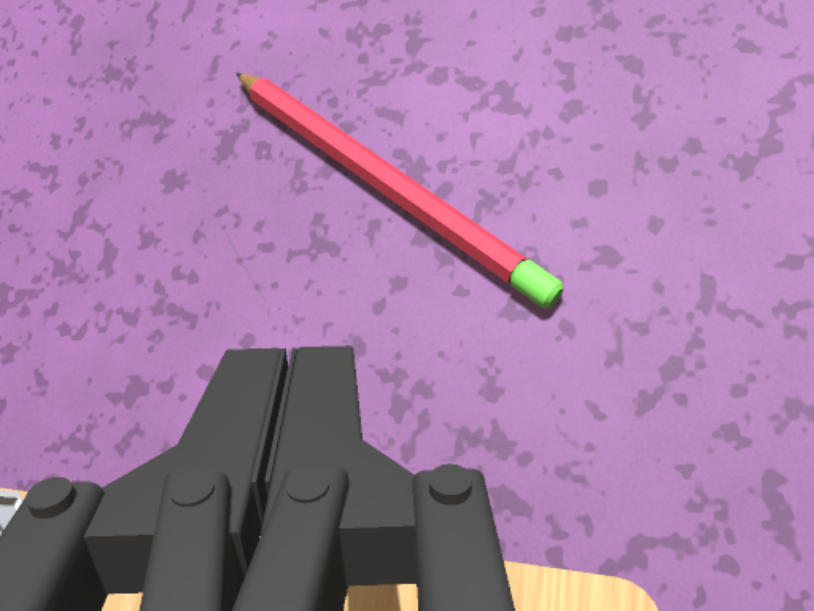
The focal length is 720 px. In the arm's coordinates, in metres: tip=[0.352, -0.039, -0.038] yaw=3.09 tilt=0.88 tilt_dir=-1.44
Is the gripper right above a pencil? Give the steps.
Pencil: pixel (407, 193)
Spot straight below the gripper: (390, 428)
Error right in the image ≈ 0.007 m
Error up in the image ≈ 0.052 m
Image right, in the arm's axes = (cos(yaw), sin(yaw)) = (cos(3.09), sin(3.09)) = (-0.999, 0.052)
Image up, in the arm's axes = (-sin(yaw), cos(yaw)) = (-0.052, -0.999)
Move = error right * image right + error up * image up = 0.007 * (-0.999, 0.052) + 0.052 * (-0.052, -0.999) = (-0.010, -0.052) m
Target = tip + move = (0.352, -0.039) + (-0.010, -0.052) = (0.342, -0.091) m
Distance to move = sqrt((-0.010)^2 + (-0.052)^2) = 0.053 m
Lined up (within 0.02 m)? 0.053 >= 0.02, so no
